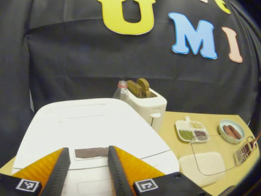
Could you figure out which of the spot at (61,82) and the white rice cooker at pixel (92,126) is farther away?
The spot at (61,82)
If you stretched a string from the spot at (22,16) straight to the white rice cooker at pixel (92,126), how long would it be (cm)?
About 96.3 cm
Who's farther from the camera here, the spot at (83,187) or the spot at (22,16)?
The spot at (22,16)
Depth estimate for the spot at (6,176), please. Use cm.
About 4.0 cm
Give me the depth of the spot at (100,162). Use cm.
About 13.9 cm
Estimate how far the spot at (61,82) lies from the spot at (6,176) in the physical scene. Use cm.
About 77.5 cm
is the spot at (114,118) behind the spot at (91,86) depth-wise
No
